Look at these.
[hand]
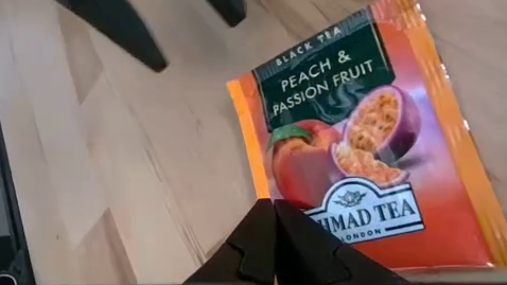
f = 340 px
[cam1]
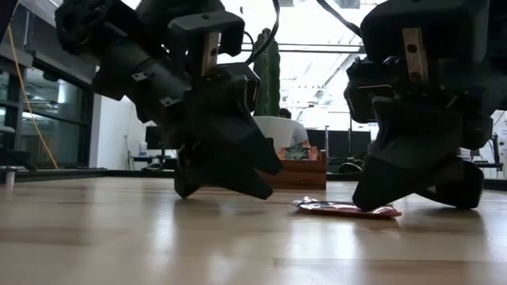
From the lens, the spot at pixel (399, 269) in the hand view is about 7.6 cm away.
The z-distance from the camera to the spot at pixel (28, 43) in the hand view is 17.8 cm.
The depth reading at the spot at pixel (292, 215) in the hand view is 8.9 cm.
